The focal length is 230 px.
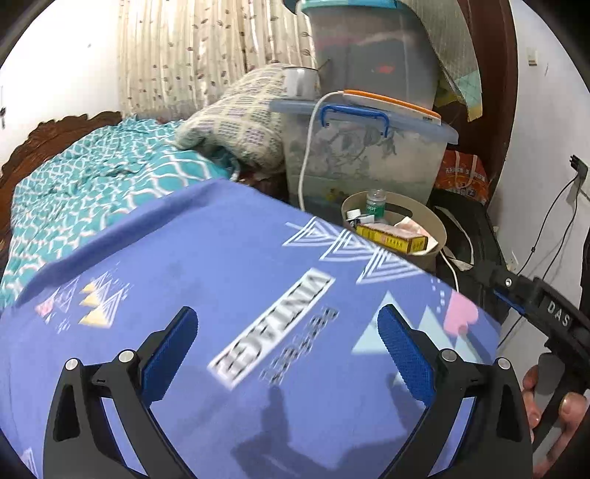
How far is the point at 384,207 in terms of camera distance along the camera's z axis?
17.80 inches

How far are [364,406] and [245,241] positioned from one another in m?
0.276

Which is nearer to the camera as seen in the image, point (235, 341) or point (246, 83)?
point (235, 341)

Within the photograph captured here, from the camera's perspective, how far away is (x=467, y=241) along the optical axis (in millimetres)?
614

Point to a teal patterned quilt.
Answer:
(92,173)

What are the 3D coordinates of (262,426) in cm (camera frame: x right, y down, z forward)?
(-2.3, 15.0, 14.4)

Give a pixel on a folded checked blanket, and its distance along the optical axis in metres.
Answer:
[236,122], 0.559 metres

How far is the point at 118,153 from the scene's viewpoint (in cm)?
103.5

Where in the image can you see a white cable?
(307, 147)

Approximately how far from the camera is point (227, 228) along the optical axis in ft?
1.221

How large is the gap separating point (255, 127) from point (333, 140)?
0.229m

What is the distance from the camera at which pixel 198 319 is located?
234 millimetres

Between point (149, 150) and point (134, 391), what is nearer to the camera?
point (134, 391)

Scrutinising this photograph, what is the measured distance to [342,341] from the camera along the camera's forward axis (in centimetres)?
20.6

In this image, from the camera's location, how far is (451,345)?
0.583 ft

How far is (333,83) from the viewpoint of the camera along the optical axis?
1.472ft

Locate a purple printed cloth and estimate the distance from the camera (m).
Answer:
(229, 265), 0.302 m

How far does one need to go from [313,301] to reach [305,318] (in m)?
0.024

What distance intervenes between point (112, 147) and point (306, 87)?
1549 millimetres

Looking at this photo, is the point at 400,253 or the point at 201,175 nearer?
the point at 400,253

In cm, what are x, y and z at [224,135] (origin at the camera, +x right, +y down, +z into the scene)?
(-18.5, -31.4, 56.2)
